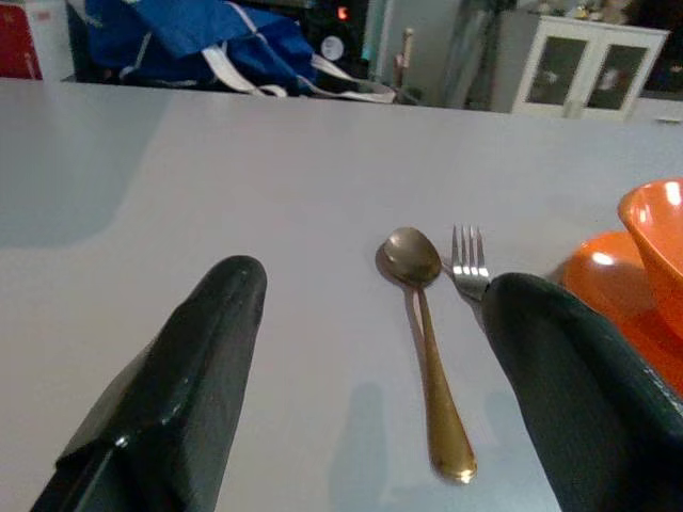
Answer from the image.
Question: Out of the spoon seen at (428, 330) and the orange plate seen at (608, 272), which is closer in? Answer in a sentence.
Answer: The spoon is in front.

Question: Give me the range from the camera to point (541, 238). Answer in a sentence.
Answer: It's roughly 34.7 cm from the lens.

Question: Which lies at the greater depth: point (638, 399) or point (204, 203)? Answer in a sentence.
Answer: That would be point (204, 203).

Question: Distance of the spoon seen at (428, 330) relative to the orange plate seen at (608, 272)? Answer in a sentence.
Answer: They're about 14.8 cm apart.

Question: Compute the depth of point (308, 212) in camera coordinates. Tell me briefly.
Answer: Around 33.9 cm.

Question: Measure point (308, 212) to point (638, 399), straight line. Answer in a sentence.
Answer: That's roughly 29.2 cm.

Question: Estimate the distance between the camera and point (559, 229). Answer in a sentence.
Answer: That's 36.6 cm.

